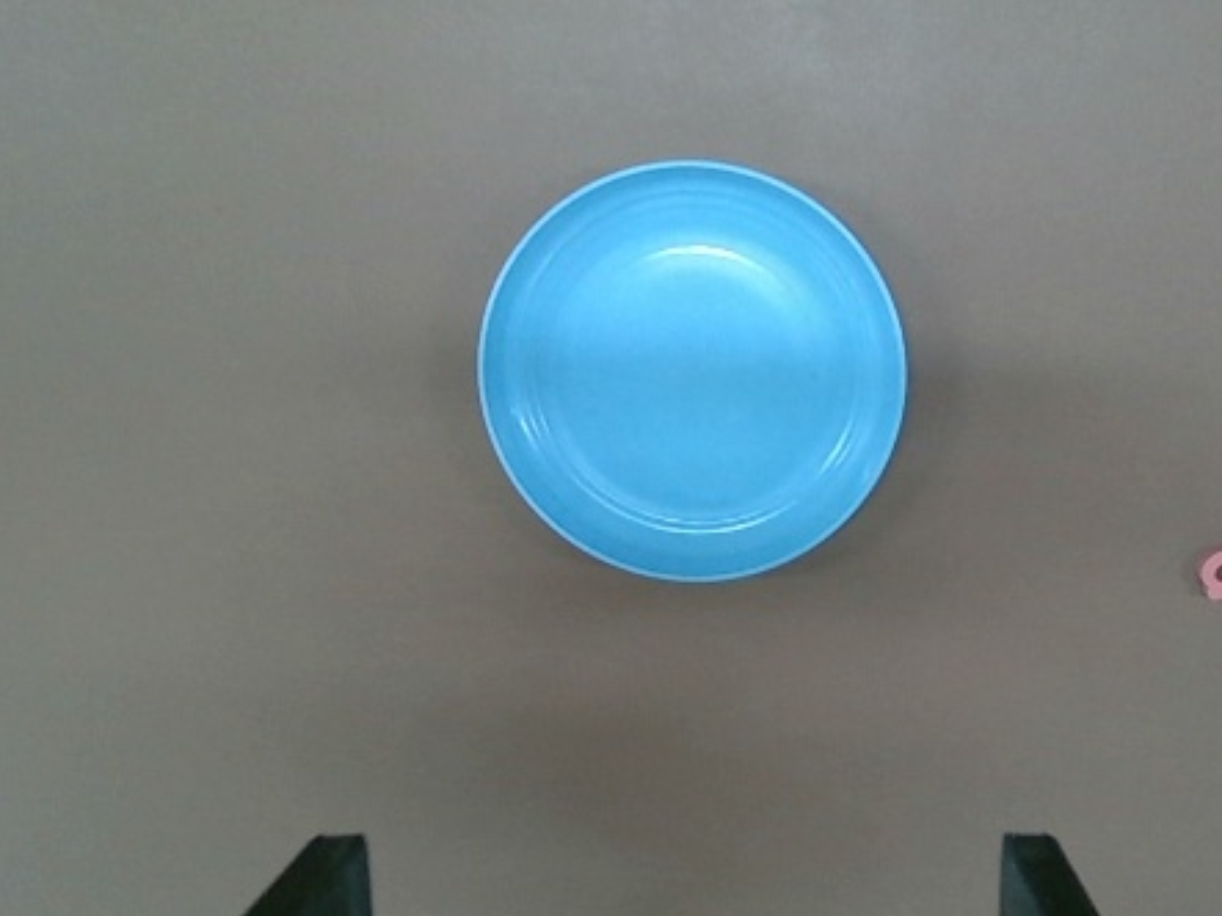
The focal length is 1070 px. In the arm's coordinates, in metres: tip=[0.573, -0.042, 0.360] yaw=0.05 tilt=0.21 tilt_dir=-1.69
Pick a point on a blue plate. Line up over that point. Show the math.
Blue plate: pixel (696, 360)
Spot straight below the gripper: (759, 366)
Gap right in the image ≈ -0.030 m
Gap up in the image ≈ 0.003 m
Image right, in the arm's axes = (cos(yaw), sin(yaw)) = (cos(0.05), sin(0.05)) = (0.999, 0.050)
Image up, in the arm's axes = (-sin(yaw), cos(yaw)) = (-0.050, 0.999)
Move = gap right × image right + gap up × image up = -0.030 × (0.999, 0.050) + 0.003 × (-0.050, 0.999) = (-0.030, 0.001) m
New position = tip + move = (0.573, -0.042) + (-0.030, 0.001) = (0.543, -0.041) m
Distance to move = √((-0.030)² + 0.001²) = 0.030 m
Already lined up (within 0.02 m)? 0.030 ≥ 0.02, so no
